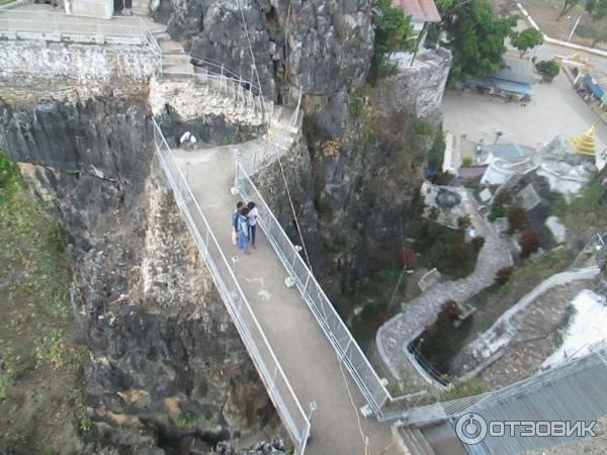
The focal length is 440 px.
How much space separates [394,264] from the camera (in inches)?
860

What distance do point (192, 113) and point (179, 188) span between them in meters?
3.36

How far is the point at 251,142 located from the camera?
16.0 m

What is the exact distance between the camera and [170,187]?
47.2ft

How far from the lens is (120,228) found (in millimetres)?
16719

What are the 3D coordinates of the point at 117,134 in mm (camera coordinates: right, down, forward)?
(-6726, -3354, 15789)

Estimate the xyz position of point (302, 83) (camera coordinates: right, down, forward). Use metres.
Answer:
(-0.02, -5.48, 16.56)

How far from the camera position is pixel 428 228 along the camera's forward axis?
22.6 m

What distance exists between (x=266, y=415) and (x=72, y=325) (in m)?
9.21

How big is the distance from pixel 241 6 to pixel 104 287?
1145 centimetres

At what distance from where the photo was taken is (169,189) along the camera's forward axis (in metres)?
14.4

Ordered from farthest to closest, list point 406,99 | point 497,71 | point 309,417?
point 497,71 → point 406,99 → point 309,417

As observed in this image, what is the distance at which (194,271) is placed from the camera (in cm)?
1473

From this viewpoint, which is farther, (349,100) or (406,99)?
(406,99)

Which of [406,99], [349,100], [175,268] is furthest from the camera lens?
[406,99]

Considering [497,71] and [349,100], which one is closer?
[349,100]

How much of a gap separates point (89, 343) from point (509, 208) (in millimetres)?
20887

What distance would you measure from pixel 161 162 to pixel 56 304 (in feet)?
31.0

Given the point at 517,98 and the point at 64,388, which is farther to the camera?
the point at 517,98

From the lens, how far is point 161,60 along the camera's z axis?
15594 mm

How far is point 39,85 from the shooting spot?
1556 cm

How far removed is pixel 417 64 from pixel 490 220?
9.63m

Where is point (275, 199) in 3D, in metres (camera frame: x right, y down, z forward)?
(-0.98, -0.98, 15.29)
